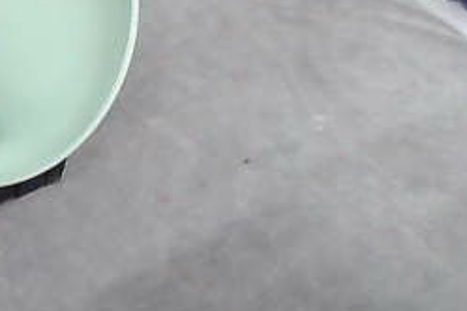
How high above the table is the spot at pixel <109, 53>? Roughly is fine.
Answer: 0.11 m.
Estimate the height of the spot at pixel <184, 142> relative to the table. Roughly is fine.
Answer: 0.00 m.
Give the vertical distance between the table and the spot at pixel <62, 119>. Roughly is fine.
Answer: 0.07 m.
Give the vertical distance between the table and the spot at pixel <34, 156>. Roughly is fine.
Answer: 0.05 m.
